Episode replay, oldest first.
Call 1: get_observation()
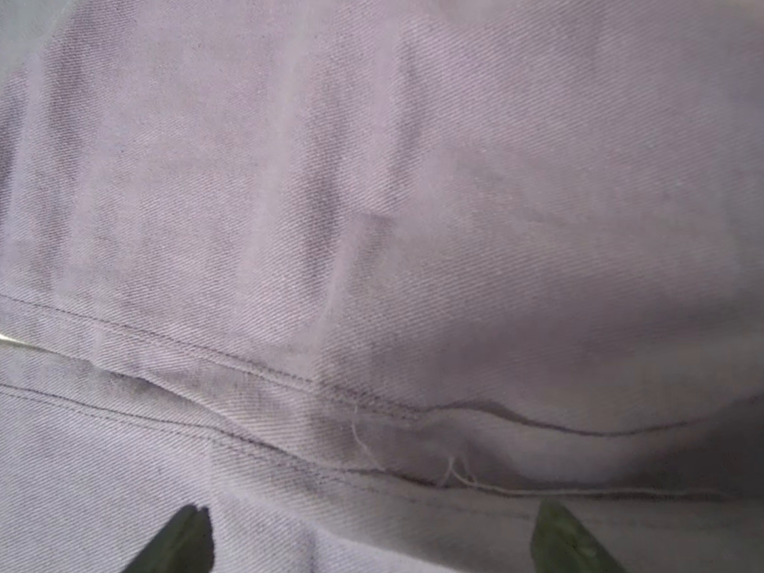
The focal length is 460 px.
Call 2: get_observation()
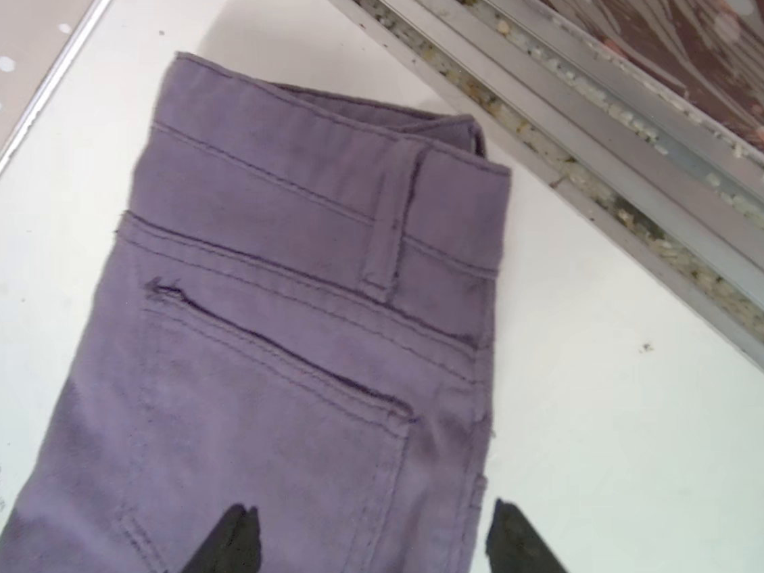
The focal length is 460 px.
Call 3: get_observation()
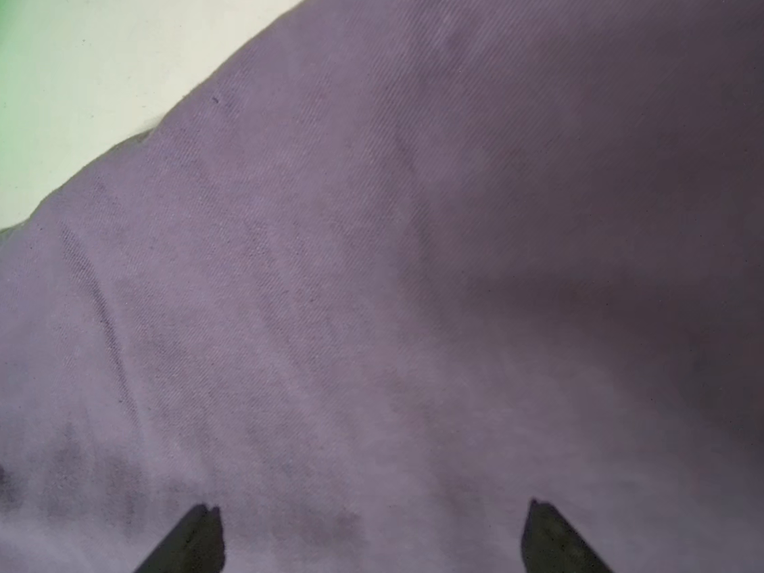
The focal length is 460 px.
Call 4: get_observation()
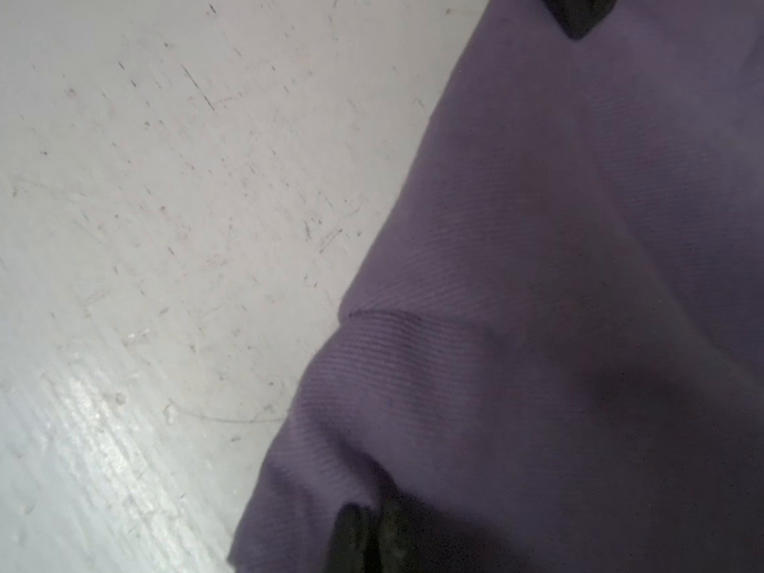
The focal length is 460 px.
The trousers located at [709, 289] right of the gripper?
Yes.
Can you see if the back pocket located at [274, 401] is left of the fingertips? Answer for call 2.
Yes.
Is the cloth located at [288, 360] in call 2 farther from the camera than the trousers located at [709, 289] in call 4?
Yes.
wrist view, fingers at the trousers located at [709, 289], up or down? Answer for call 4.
Up.
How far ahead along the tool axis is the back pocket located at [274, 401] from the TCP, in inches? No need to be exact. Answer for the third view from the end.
Roughly 3 inches.
